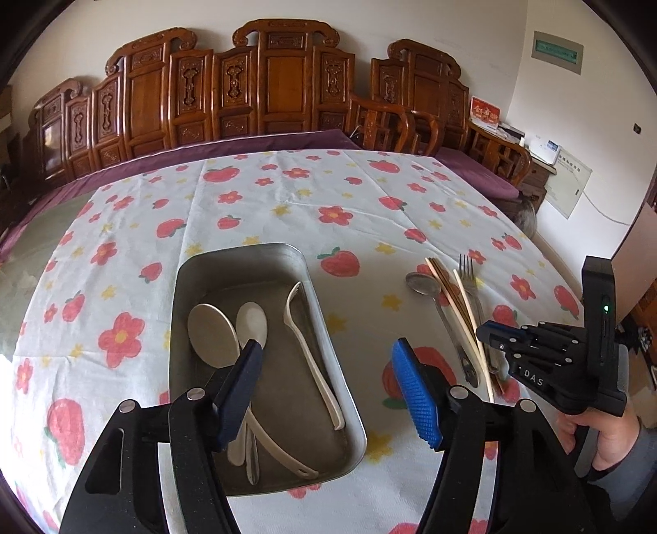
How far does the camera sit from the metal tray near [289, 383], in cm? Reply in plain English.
Looks like 20cm.
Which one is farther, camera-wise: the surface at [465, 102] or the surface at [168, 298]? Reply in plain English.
The surface at [465, 102] is deeper.
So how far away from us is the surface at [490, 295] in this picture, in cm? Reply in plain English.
It's about 30cm away.
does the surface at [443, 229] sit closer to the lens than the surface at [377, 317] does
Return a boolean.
false
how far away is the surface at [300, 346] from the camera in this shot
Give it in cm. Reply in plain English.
The surface at [300, 346] sits about 23cm away.
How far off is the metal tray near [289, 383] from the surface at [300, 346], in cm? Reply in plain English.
About 4cm, straight-line.
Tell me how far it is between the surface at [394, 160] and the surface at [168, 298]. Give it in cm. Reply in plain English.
Just about 62cm.
